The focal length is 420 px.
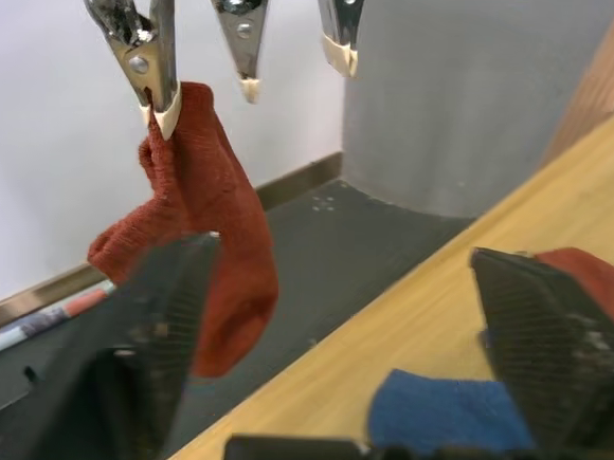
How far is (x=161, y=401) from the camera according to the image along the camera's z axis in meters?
0.070

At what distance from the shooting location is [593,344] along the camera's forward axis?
6.6 centimetres

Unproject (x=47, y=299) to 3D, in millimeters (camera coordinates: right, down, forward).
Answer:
(-604, 162, 962)

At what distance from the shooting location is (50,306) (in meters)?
0.974

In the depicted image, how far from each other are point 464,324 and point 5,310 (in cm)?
101.1

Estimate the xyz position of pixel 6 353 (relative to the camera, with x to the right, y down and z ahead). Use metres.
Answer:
(-0.666, 0.275, 0.918)

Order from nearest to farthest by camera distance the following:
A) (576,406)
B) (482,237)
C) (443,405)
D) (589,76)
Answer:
(576,406), (443,405), (482,237), (589,76)

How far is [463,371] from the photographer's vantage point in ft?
0.823

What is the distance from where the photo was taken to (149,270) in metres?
0.079

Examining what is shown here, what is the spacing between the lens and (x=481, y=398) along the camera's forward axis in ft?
0.752

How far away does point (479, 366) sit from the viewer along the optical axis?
0.253 m

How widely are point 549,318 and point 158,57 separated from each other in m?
0.124

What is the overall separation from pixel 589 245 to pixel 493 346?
27.7 centimetres

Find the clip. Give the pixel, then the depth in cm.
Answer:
(145, 55), 12.5 cm

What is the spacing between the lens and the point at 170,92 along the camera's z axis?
13.8 centimetres

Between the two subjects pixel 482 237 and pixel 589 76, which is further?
pixel 589 76

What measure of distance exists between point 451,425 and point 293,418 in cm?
8.7

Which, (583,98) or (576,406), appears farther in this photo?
(583,98)
